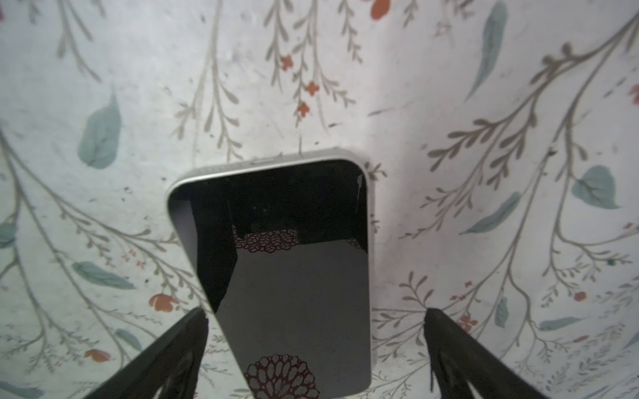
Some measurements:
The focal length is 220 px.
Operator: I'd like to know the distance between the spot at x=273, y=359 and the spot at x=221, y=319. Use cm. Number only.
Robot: 4.2
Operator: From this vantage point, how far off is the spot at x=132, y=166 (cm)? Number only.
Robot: 7.8
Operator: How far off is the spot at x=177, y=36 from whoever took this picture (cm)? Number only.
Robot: 6.2
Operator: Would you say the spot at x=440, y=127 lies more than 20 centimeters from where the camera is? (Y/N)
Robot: N.
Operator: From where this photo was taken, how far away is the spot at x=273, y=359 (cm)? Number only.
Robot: 12.8
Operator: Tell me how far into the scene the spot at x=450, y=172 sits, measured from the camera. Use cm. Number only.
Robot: 8.9
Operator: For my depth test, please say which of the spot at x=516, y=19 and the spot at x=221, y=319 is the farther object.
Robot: spot at x=221, y=319
